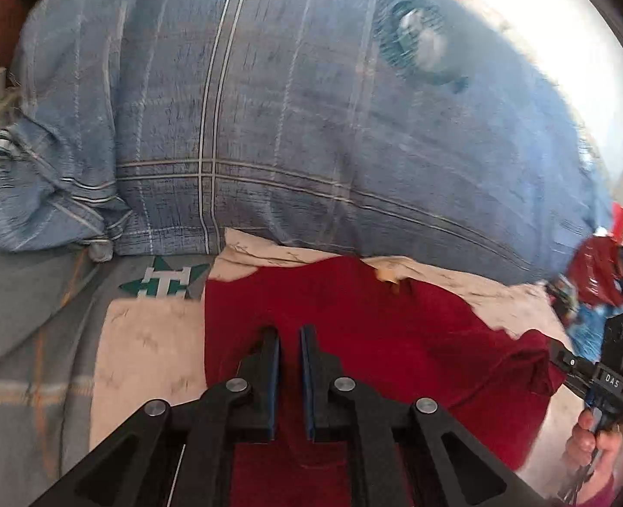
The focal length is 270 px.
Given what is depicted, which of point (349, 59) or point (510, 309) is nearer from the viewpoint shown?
point (349, 59)

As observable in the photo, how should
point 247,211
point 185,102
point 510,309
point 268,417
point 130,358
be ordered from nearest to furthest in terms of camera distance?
point 268,417
point 130,358
point 185,102
point 247,211
point 510,309

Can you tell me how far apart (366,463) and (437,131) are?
0.36 metres

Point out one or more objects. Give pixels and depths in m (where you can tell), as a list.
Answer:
- cream sheet (151, 353): 0.185 m
- big blue plaid pillow (302, 131): 0.259 m
- red garment (389, 340)

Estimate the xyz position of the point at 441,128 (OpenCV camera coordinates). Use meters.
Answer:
(0.173, -0.163, 0.294)

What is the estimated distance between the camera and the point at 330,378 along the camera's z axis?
3.27 inches

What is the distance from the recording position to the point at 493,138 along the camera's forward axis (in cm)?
31.4

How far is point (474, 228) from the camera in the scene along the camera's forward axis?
0.37 meters

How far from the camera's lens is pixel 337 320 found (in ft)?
0.71

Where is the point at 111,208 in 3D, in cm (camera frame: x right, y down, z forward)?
(-21.8, -5.3, 23.4)

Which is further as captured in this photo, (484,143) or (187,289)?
(484,143)

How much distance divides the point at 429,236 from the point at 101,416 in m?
0.43

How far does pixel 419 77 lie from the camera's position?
258 millimetres

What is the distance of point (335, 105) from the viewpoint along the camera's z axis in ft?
0.83

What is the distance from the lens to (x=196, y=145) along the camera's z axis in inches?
9.32

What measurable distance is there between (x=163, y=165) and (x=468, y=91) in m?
0.40

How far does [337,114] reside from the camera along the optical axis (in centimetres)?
25.9

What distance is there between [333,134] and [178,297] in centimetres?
23.0
